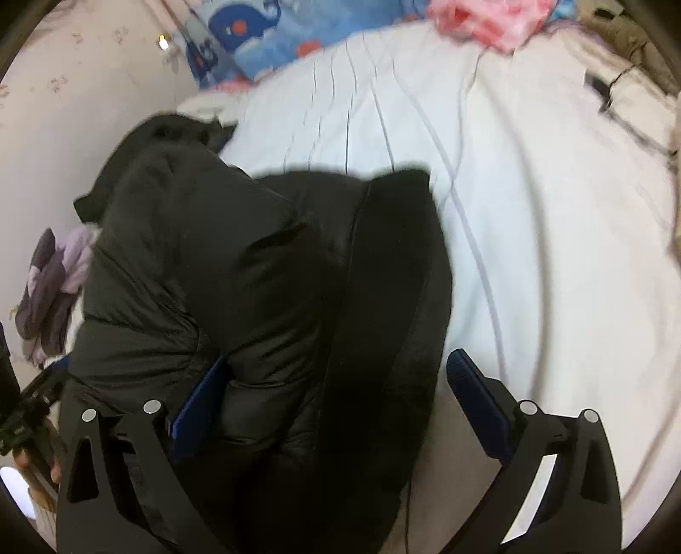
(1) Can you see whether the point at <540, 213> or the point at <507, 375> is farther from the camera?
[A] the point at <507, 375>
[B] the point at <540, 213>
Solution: B
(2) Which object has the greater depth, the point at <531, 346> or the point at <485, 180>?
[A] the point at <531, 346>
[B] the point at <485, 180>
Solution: B
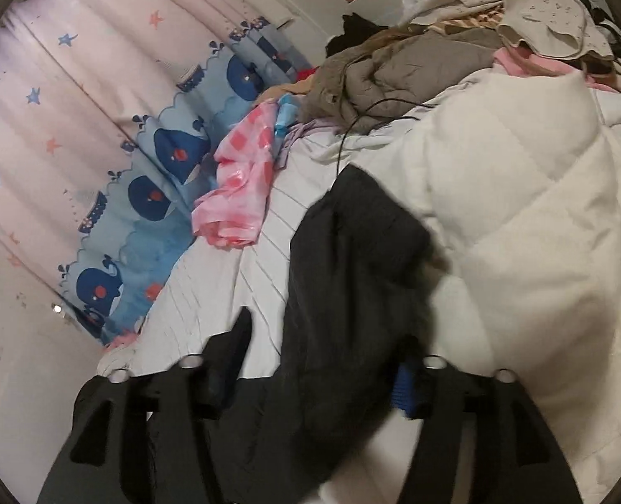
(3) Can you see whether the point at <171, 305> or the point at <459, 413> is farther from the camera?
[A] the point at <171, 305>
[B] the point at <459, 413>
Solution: A
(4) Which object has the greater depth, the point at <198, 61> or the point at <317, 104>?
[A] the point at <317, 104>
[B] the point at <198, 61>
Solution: B
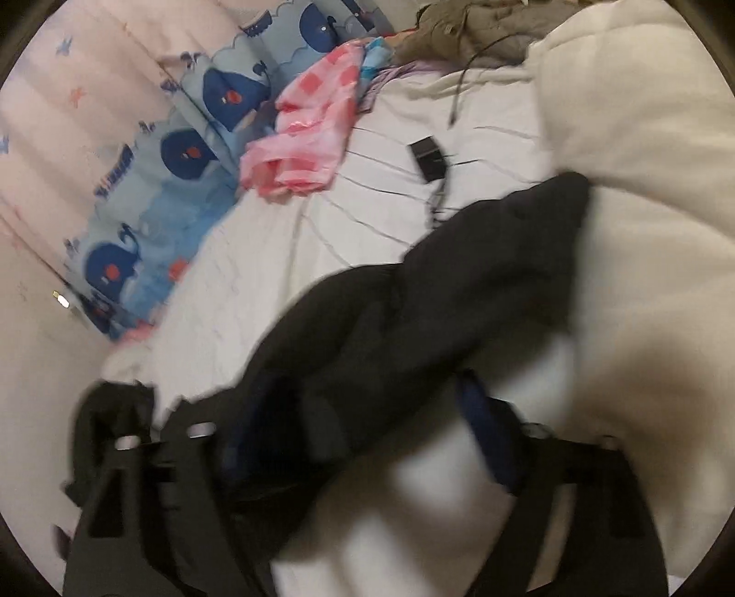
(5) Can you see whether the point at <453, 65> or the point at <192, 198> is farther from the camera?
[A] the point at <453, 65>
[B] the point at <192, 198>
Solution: B
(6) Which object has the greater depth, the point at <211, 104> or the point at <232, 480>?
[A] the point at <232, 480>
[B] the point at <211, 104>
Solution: B
